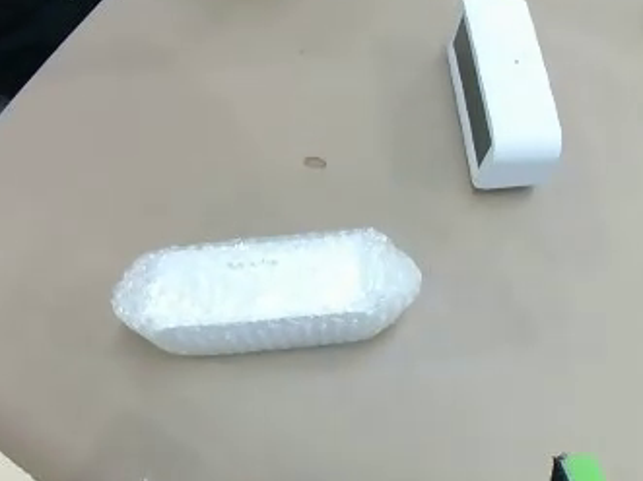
Input: Range to the unwrapped clock located at (506,88) (inches)? Leave out the unit.
Output: 17.4
Input: The bubble-wrapped clock located at (269,293) — real length (inches)? Leave out the unit.
Output: 7.2
Input: Depth of the bubble-wrapped clock located at (269,293) from the viewer (inches)? Leave out the unit.
Output: 15.6
